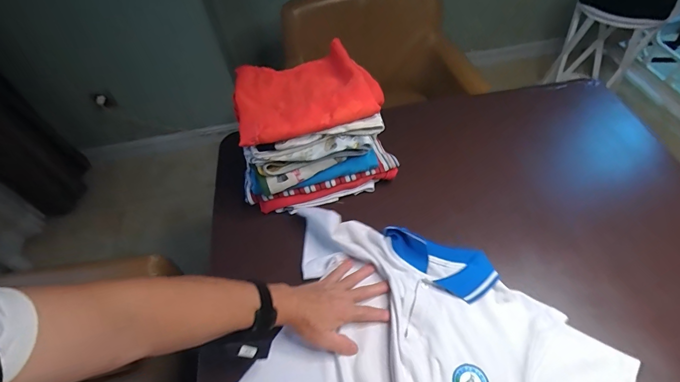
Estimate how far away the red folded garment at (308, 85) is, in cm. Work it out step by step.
Opposite edges: (236, 120), (376, 80)
Actual size ≈ 26.4 cm
Apparent size = sqrt((376 - 236)^2 + (120 - 80)^2) = 146 px
Focal length ≈ 360 px
Distance from the camera = focal length * actual size / apparent size = 360 * 26.4 / 146 = 65.1 cm
